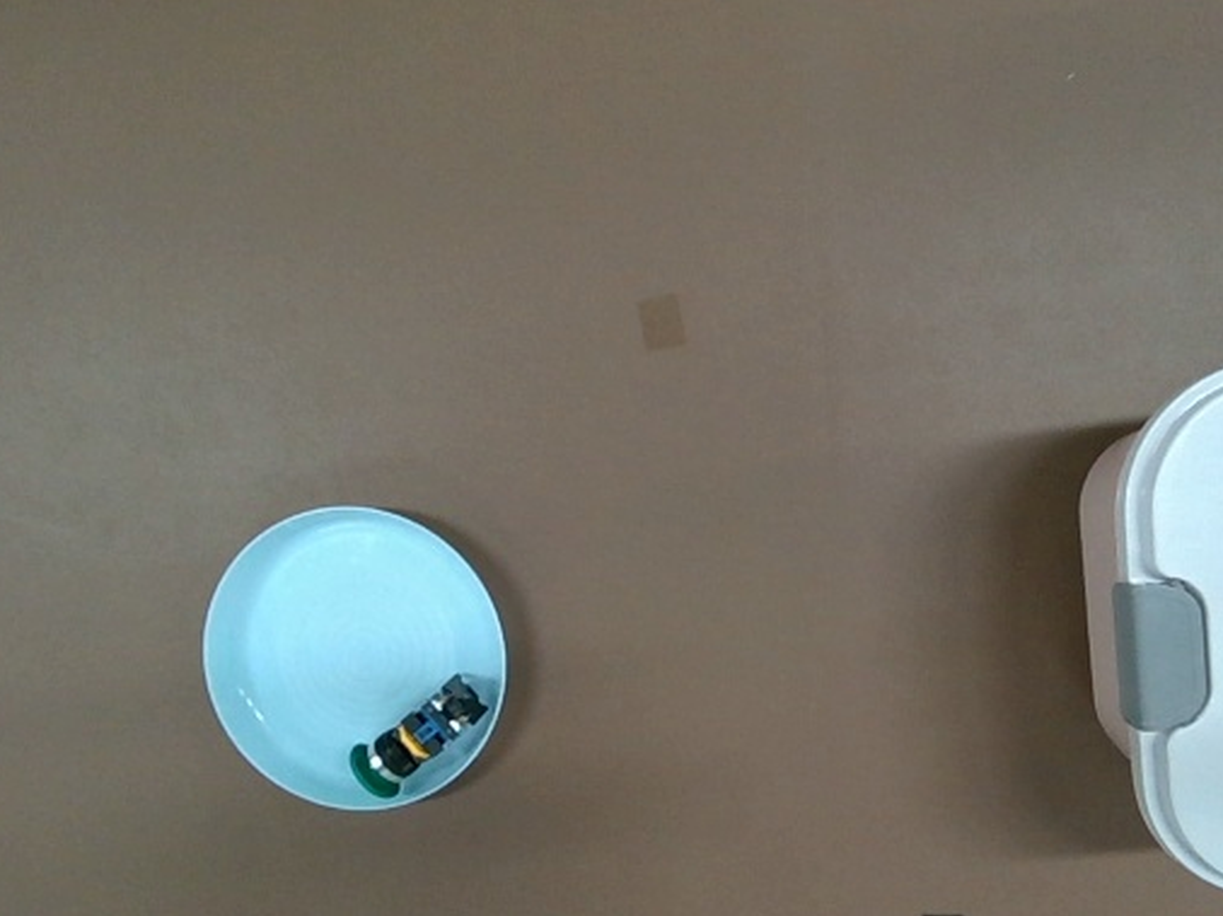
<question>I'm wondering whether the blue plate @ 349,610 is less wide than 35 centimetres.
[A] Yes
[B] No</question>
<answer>[A]</answer>
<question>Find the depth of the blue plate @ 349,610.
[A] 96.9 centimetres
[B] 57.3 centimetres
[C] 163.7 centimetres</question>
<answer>[B]</answer>
